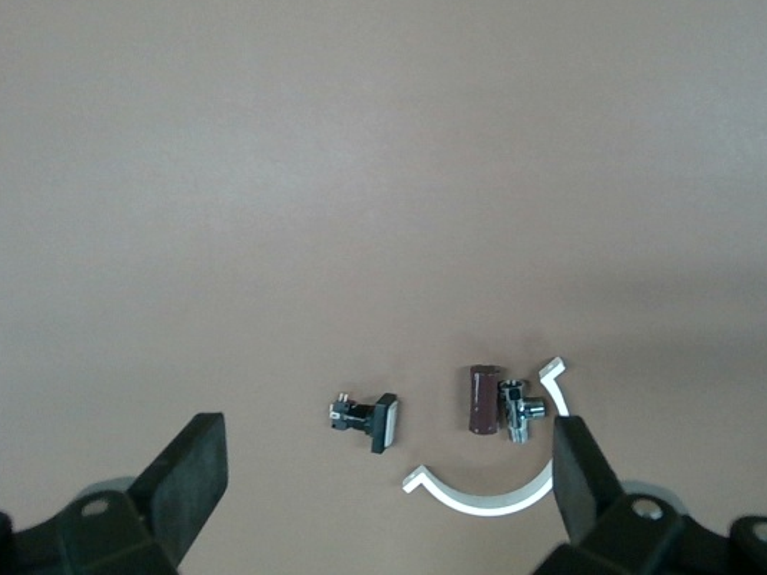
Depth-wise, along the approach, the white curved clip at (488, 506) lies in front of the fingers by 36.1cm.
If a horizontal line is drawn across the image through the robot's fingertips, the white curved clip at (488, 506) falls below it.
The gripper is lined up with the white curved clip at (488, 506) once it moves 7.2cm right and 23.6cm down.
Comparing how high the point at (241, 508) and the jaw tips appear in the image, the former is lower.
